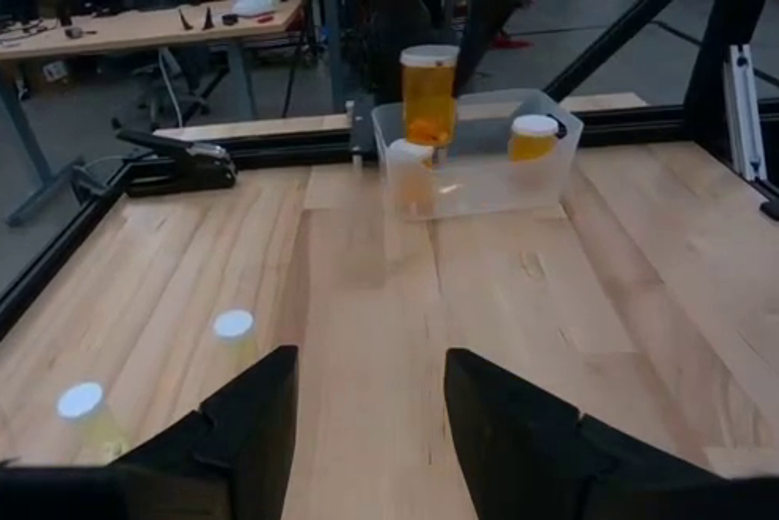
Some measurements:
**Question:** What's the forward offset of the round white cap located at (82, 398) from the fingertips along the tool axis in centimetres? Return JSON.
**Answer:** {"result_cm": 16.1}

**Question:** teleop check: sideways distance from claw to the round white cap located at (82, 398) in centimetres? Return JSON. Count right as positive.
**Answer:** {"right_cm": -15.9}

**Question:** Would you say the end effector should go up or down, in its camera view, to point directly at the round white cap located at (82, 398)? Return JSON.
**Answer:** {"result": "down"}

